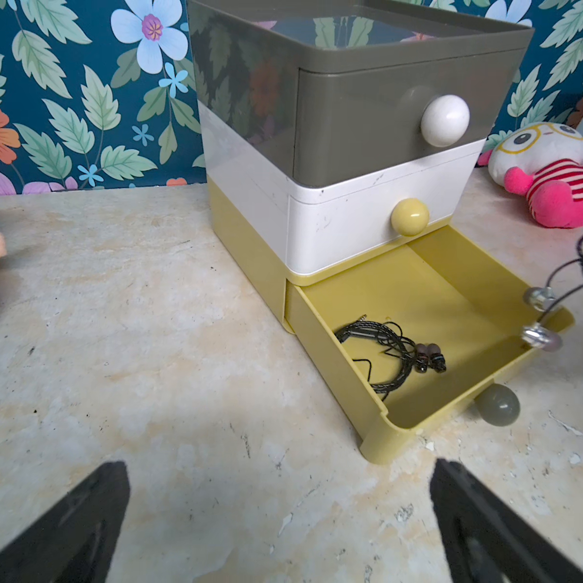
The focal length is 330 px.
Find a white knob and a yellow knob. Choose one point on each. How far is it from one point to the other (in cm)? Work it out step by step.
White knob: pixel (445, 120), depth ≈ 20.5 cm
Yellow knob: pixel (409, 213), depth ≈ 25.6 cm
Gap across the image ≈ 4.4 cm
Depth gap = 25.6 − 20.5 = 5.1 cm
Straight-line distance = √(gap across the image² + depth gap²) = √(4.4² + 5.1²) = 6.7 cm
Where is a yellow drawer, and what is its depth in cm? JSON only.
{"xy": [435, 286], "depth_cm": 36.1}
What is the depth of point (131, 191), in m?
0.484
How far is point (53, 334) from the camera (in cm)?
30.7
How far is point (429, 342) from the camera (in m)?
0.316
